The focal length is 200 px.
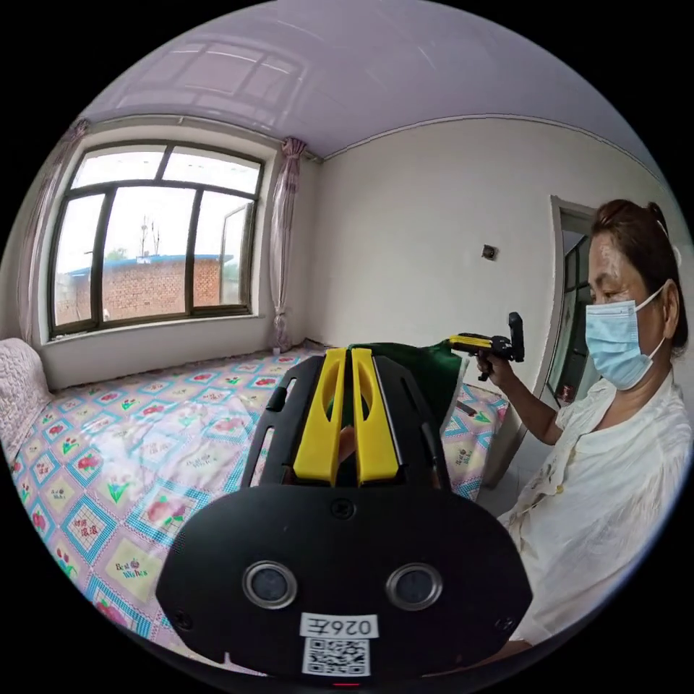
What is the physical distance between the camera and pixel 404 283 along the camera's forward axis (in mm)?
1752

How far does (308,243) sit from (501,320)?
7.072 feet

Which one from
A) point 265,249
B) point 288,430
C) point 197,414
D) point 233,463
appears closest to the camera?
point 288,430

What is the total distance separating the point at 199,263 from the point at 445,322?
2.460m

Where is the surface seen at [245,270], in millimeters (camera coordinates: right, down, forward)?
(-1169, -903, 1941)

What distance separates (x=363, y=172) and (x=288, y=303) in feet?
5.660

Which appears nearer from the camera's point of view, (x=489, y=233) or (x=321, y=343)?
(x=489, y=233)

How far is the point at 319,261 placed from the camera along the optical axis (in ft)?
7.245

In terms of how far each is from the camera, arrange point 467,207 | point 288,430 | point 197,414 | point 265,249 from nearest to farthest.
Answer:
point 288,430 < point 197,414 < point 467,207 < point 265,249

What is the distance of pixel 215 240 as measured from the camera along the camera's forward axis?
1666mm

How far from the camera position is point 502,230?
1.156m

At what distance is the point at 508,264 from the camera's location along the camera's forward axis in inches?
47.37

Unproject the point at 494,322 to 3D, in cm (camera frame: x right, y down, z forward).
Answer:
(114.1, -24.1, 136.7)

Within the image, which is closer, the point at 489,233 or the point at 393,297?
the point at 489,233

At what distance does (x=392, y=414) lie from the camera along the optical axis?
0.265 feet

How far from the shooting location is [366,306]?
2.015 meters

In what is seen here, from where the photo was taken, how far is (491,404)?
1.264 meters

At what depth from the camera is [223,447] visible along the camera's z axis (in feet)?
2.361

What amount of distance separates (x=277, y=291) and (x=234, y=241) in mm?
818

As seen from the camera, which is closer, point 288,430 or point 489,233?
point 288,430

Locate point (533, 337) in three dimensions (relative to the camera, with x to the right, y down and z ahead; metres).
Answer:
(1.392, -0.110, 1.169)

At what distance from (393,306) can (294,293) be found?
3.753ft

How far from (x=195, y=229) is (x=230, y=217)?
0.435 metres
